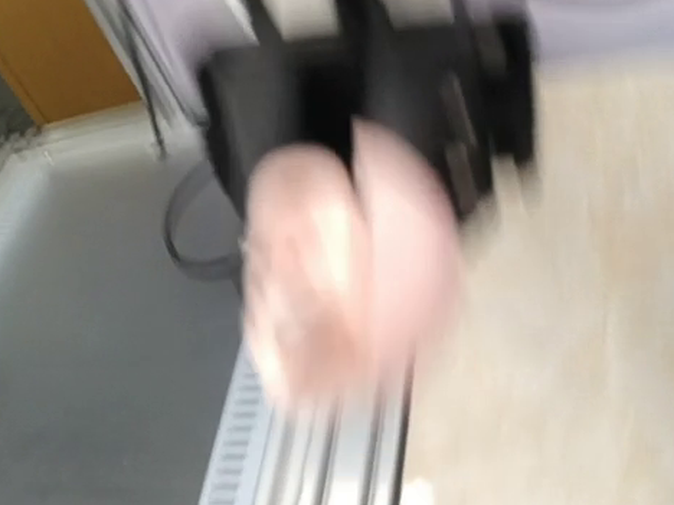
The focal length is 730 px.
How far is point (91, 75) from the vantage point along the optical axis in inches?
60.13

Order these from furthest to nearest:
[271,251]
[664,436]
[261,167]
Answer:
[664,436], [261,167], [271,251]

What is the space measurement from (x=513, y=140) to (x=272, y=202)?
0.097 meters

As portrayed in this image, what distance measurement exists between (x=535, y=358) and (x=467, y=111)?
0.303 m

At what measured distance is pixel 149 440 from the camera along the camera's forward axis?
0.509 meters

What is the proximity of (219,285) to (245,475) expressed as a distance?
18.1cm

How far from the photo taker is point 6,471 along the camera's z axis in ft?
1.746

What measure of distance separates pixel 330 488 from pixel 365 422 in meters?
0.049

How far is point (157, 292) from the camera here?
0.615m

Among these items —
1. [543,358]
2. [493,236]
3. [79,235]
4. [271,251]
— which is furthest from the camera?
[79,235]

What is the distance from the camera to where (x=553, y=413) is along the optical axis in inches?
16.73

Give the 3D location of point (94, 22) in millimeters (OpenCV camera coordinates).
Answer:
(-492, -476, 1424)

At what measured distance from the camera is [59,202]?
2.526 feet

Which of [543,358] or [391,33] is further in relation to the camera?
[543,358]

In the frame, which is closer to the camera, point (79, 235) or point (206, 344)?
point (206, 344)

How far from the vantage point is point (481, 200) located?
0.212m

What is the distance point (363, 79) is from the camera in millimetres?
180

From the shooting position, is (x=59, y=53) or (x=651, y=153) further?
(x=59, y=53)

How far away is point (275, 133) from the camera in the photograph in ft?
0.554

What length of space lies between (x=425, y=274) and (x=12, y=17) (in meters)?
1.574

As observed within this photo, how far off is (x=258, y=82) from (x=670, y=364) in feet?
1.129

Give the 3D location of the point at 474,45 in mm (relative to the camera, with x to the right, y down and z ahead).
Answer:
(37, -55, 193)

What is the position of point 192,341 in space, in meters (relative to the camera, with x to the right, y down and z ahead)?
(-0.113, 0.070, 0.562)
